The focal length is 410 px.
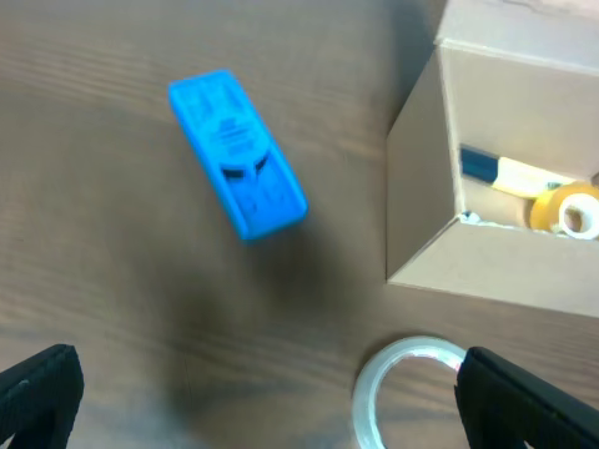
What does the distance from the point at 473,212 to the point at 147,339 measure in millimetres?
260

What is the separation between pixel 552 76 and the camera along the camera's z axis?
0.289 meters

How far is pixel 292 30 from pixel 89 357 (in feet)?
1.132

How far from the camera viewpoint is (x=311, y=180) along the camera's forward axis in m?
0.322

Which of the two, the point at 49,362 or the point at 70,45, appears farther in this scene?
the point at 70,45

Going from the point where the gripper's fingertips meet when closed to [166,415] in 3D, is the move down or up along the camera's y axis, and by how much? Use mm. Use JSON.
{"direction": "down", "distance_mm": 77}

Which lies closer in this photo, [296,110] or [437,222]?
[437,222]

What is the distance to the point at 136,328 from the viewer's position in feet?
0.808

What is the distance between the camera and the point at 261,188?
297 mm

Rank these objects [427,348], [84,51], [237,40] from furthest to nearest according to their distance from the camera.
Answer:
1. [237,40]
2. [84,51]
3. [427,348]

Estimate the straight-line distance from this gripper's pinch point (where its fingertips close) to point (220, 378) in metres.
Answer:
0.164

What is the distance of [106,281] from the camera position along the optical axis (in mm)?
256

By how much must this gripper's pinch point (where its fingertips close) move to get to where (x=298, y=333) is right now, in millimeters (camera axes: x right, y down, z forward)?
(8, 37, 169)

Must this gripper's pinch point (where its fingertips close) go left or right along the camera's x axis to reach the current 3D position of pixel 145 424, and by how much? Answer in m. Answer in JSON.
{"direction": "left", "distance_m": 0.079}

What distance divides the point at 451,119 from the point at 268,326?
0.545 feet

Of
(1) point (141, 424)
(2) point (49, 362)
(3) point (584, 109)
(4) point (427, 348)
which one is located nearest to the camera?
(2) point (49, 362)

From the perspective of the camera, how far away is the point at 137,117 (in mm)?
322

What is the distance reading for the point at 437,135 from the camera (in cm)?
24.7

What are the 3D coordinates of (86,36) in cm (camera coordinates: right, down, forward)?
(-19.5, -17.2, 35.5)

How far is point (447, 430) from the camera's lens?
0.253m

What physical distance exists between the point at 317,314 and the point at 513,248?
122 mm

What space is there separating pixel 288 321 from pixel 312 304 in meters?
0.020

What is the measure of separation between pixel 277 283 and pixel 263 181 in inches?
3.01

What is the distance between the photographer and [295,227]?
300 mm

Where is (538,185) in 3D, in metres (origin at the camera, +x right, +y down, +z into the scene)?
(0.190, -0.031, 0.339)

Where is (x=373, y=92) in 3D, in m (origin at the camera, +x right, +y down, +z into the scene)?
(0.067, -0.122, 0.381)

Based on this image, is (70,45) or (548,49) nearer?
(548,49)
